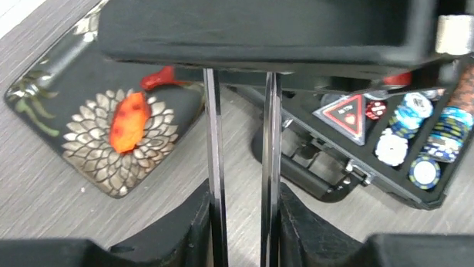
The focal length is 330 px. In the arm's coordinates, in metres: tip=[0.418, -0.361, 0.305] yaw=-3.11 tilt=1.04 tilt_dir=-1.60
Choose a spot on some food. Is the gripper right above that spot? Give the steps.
Food: at (132, 113)
Spot straight below the gripper: (224, 196)
Error right in the picture: about -0.112 m
Error up in the picture: about 0.099 m
Picture right, in the arm's axes = (cos(yaw), sin(yaw)) = (cos(-3.11), sin(-3.11)) = (-1.000, -0.032)
Picture up, in the arm's axes = (-sin(yaw), cos(yaw)) = (0.032, -1.000)
Move = error right * picture right + error up * picture up = -0.112 * (-1.000, -0.032) + 0.099 * (0.032, -1.000) = (0.115, -0.095) m
New position = tip + move = (0.418, -0.361) + (0.115, -0.095) = (0.533, -0.456) m
Distance to move = sqrt(0.115^2 + (-0.095)^2) = 0.149 m
Lined up (within 0.02 m)? 0.149 >= 0.02, so no
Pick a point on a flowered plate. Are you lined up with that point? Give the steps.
Flowered plate: at (66, 93)
Spot straight below the gripper: (224, 196)
Error right in the picture: about -0.197 m
Error up in the picture: about 0.124 m
Picture right, in the arm's axes = (cos(yaw), sin(yaw)) = (cos(-3.11), sin(-3.11)) = (-1.000, -0.032)
Picture up, in the arm's axes = (-sin(yaw), cos(yaw)) = (0.032, -1.000)
Move = error right * picture right + error up * picture up = -0.197 * (-1.000, -0.032) + 0.124 * (0.032, -1.000) = (0.201, -0.118) m
New position = tip + move = (0.418, -0.361) + (0.201, -0.118) = (0.619, -0.479) m
Distance to move = sqrt(0.201^2 + (-0.118)^2) = 0.233 m
Lined up (within 0.02 m)? 0.233 >= 0.02, so no
